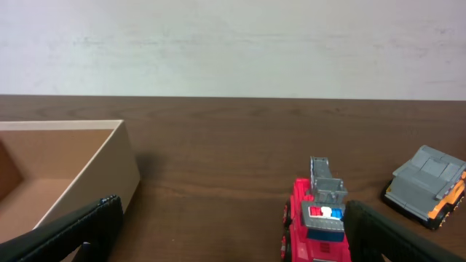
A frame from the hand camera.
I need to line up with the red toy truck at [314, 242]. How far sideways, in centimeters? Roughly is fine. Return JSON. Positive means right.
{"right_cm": 8}
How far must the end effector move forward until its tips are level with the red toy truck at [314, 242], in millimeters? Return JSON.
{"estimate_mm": 80}
